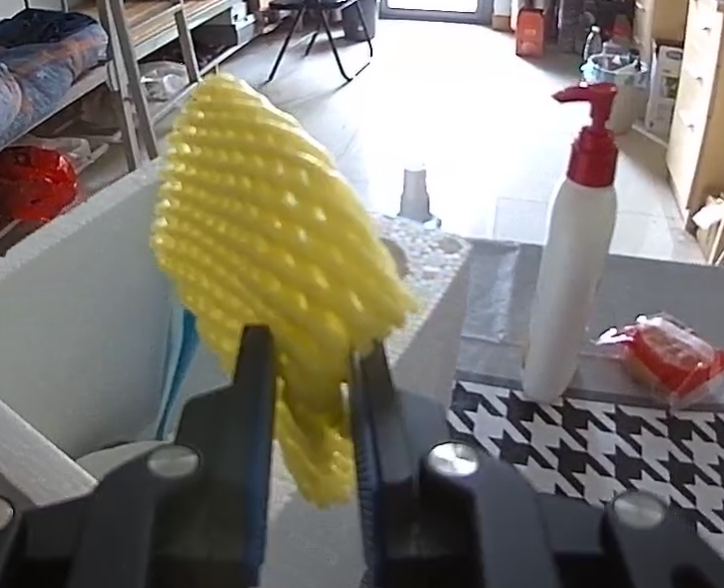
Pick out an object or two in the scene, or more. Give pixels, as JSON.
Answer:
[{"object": "yellow foam net", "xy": [274, 247]}]

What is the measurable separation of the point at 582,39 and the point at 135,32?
2237mm

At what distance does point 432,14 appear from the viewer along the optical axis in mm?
3606

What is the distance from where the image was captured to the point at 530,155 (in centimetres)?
223.6

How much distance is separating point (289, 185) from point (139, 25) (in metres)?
2.306

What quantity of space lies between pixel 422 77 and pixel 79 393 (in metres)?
2.830

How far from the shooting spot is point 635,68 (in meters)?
2.181

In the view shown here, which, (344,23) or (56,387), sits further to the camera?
(344,23)

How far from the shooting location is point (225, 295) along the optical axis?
0.124 meters

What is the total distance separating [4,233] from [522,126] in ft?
6.588

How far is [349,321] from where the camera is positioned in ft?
0.355

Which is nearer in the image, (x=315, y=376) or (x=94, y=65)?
(x=315, y=376)

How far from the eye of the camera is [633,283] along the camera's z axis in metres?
0.465

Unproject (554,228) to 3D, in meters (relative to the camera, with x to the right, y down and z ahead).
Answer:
(0.104, -0.033, 0.317)

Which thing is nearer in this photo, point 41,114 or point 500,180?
point 41,114

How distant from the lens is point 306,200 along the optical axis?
4.59 inches

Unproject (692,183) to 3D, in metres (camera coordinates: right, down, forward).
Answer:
(1.042, -0.303, 1.699)

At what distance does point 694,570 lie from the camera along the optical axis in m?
0.062
